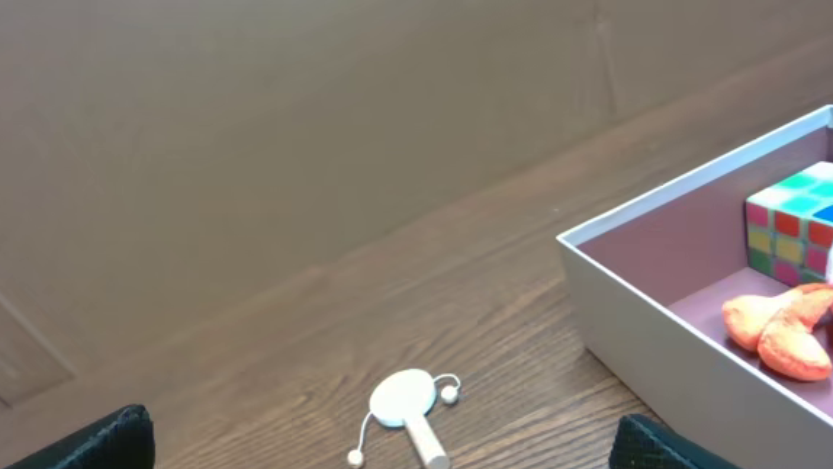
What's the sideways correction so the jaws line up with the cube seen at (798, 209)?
The lateral offset of the cube seen at (798, 209) from the gripper fingertips is 24.0 centimeters right.
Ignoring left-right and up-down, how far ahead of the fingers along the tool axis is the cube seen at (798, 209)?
The approach depth from the fingertips to the cube seen at (798, 209) is about 18.8 centimeters.
